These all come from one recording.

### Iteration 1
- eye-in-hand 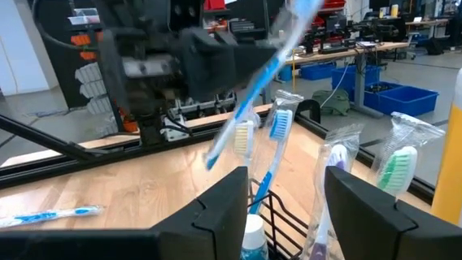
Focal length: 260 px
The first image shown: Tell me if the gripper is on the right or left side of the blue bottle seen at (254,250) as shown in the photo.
right

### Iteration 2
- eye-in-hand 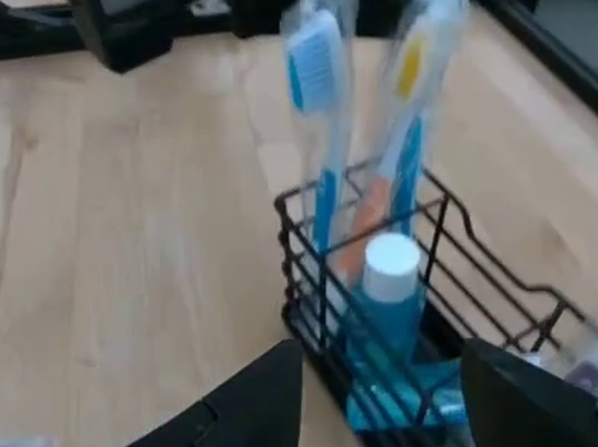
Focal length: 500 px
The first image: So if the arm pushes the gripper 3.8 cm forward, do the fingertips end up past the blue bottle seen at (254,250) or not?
no
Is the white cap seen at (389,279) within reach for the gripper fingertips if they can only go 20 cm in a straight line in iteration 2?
yes
